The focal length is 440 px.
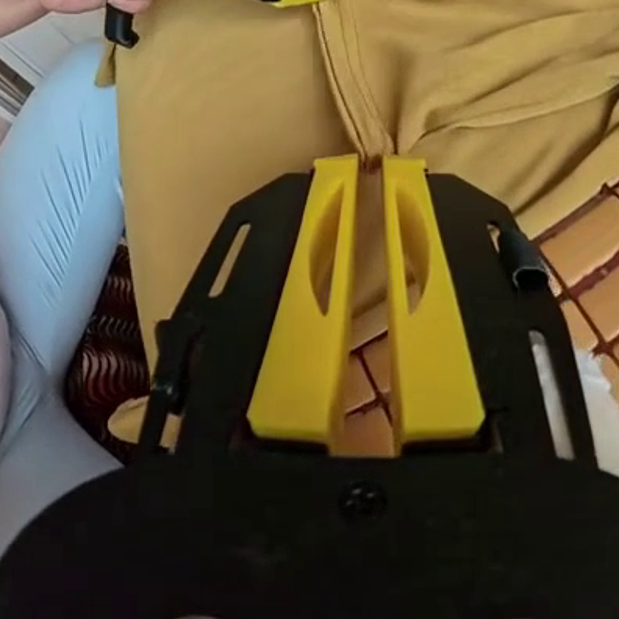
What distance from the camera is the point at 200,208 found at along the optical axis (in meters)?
0.253

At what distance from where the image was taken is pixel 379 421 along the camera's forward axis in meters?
0.182

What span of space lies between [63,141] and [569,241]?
569 mm

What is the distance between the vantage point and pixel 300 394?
71 millimetres

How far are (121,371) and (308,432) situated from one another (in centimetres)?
58.1

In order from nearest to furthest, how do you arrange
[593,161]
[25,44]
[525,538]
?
[525,538] < [593,161] < [25,44]

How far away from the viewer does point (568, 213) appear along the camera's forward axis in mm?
161

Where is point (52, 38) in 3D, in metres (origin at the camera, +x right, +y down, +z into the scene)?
(-0.999, -0.900, 1.271)

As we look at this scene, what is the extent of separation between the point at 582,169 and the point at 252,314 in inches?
6.12

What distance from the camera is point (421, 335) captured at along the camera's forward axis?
75mm

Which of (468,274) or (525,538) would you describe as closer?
(525,538)

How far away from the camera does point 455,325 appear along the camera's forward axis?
75 millimetres

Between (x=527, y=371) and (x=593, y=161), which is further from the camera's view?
(x=593, y=161)

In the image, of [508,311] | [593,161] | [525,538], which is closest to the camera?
[525,538]

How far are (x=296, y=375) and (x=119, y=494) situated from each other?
0.032 m

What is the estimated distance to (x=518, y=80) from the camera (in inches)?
6.64

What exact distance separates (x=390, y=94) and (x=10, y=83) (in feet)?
6.110

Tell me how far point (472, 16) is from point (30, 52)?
1.769 metres

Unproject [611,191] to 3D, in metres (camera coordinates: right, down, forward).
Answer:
(0.127, -0.042, 0.153)

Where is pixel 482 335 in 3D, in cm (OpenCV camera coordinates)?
(2.9, 0.6, 7.3)

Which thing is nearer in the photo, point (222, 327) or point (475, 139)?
point (222, 327)

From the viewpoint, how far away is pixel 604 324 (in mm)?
148

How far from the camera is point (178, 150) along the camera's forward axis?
10.69 inches
